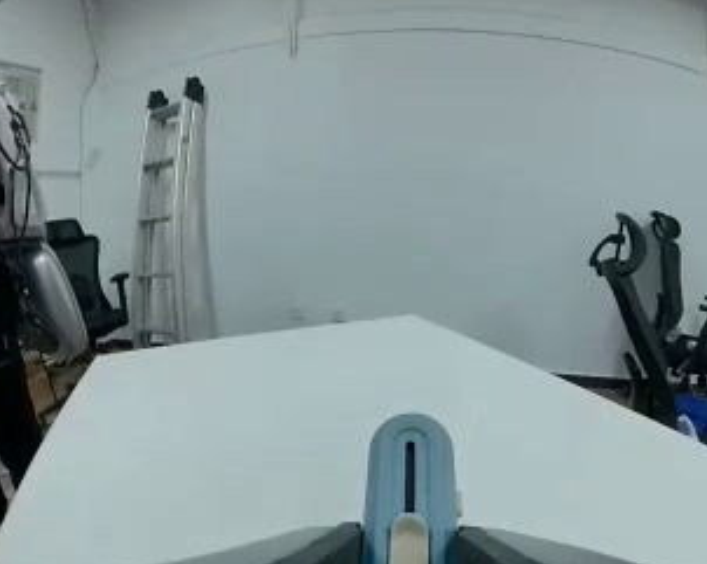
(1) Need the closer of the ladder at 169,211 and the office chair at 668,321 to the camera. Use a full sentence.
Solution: Of the ladder at 169,211 and the office chair at 668,321, nearest the camera position is the office chair.
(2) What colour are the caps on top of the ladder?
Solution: The caps on top of the ladder are black.
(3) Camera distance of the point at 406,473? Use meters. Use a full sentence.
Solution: The point at 406,473 sits 0.099 meters from the camera.
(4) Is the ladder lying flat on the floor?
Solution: No, it's upright against the wall
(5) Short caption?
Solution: Tabletop in a room with a ladder and chairs
